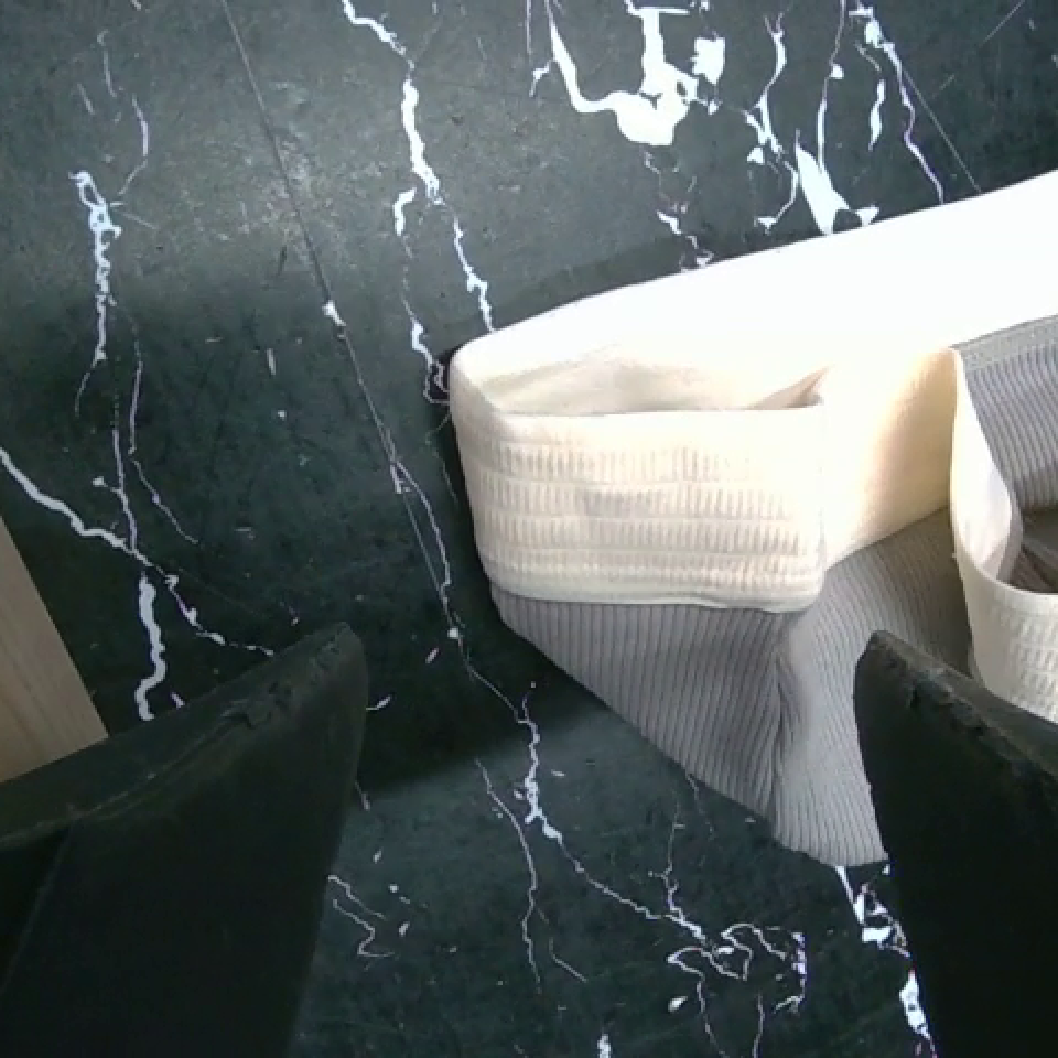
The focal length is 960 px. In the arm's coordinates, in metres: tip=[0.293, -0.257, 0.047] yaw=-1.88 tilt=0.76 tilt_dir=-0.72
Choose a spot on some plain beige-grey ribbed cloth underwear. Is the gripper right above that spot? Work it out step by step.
Plain beige-grey ribbed cloth underwear: pixel (1026, 501)
Where the gripper would land: (571, 621)
Error right in the picture: about 0.100 m
Error up in the picture: about 0.016 m
Picture right, in the arm's axes = (cos(yaw), sin(yaw)) = (cos(-1.88), sin(-1.88)) = (-0.304, -0.953)
Picture up, in the arm's axes = (-sin(yaw), cos(yaw)) = (0.953, -0.304)
Move = error right * picture right + error up * picture up = 0.100 * (-0.304, -0.953) + 0.016 * (0.953, -0.304) = (-0.015, -0.100) m
Target = tip + move = (0.293, -0.257) + (-0.015, -0.100) = (0.278, -0.357) m
Length of the move = sqrt((-0.015)^2 + (-0.100)^2) = 0.101 m
Lined up (within 0.02 m)? 0.101 >= 0.02, so no
